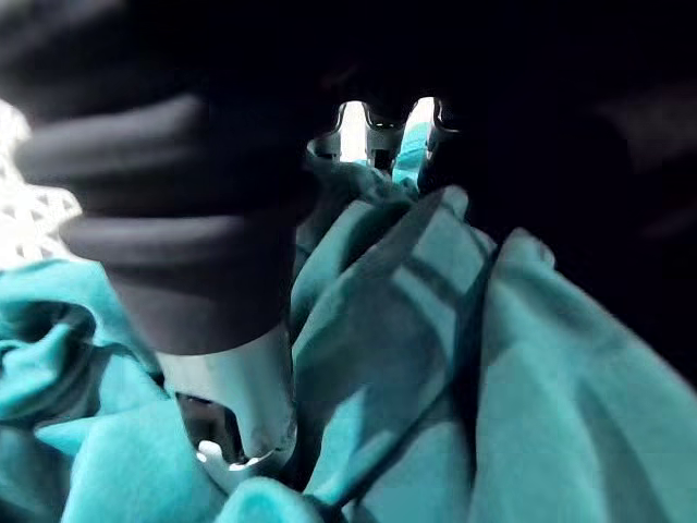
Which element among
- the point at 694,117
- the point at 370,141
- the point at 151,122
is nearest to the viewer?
the point at 151,122

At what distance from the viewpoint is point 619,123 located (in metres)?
0.078

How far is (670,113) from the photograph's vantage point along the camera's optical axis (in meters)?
0.068

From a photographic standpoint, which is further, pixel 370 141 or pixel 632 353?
pixel 370 141

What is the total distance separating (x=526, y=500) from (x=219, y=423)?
6.7 centimetres

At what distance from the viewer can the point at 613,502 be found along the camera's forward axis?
6.7 cm

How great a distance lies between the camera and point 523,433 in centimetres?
7.6

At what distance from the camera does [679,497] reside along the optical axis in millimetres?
61

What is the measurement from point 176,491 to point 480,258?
0.312ft

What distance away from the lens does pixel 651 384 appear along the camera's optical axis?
0.075m

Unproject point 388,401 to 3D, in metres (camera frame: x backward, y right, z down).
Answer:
(-0.079, 0.012, 0.030)

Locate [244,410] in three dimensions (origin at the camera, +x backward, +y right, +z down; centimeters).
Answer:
(-6.3, -1.8, 2.6)

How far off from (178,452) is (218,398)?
0.030 meters

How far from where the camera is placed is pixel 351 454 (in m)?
0.074

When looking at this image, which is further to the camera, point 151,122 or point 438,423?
point 438,423

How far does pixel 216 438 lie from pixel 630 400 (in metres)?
0.092

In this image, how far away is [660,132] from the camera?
0.072 m
